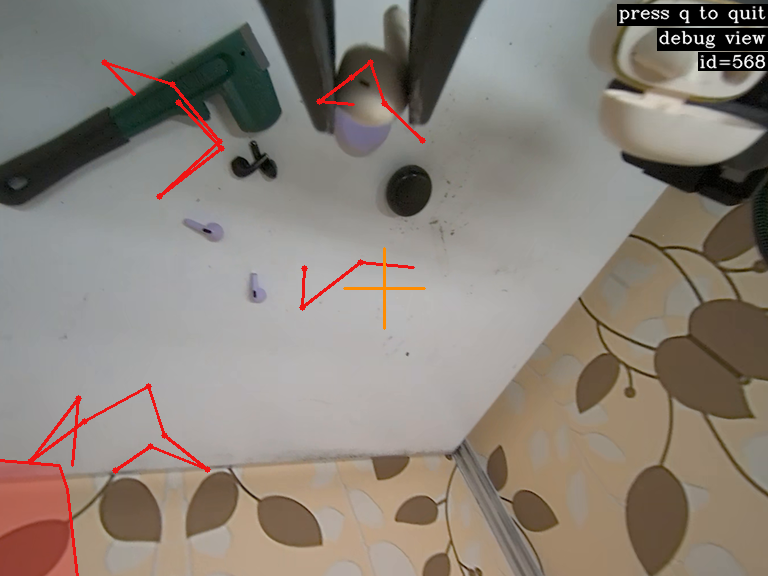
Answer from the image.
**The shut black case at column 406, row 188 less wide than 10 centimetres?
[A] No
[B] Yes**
[B]

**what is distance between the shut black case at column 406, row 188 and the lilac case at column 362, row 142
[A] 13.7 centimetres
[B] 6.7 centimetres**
[B]

